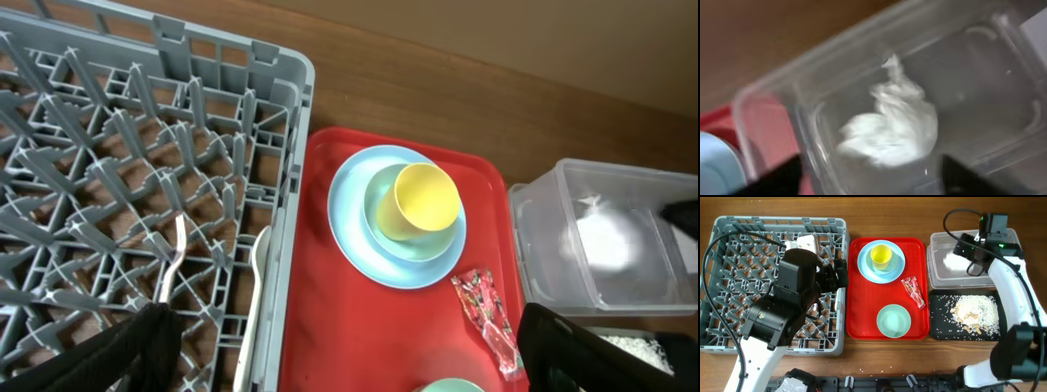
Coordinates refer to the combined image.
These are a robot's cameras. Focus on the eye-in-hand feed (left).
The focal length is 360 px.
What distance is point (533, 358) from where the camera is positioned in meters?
0.09

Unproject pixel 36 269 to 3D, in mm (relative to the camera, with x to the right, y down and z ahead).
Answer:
(-278, 65, 311)

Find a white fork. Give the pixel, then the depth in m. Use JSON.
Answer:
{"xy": [167, 284], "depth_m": 0.334}

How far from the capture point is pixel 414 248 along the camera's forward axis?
1.380 ft

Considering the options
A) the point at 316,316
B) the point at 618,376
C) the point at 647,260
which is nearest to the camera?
the point at 618,376

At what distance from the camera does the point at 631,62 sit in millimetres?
619

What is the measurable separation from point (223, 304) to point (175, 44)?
277mm

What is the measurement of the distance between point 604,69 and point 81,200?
82.2 cm

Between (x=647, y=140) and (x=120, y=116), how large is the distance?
0.87 m

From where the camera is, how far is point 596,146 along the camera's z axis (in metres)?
0.64

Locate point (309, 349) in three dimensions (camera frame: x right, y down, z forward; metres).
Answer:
(-0.042, 0.160, 0.369)

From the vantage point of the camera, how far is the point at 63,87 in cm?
38.2

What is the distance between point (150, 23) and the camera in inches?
13.78

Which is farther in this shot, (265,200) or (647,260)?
(647,260)

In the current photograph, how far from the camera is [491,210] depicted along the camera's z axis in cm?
50.9

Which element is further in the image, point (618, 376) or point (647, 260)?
point (647, 260)

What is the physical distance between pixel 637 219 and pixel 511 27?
38.2 centimetres

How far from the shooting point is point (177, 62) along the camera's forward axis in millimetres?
403
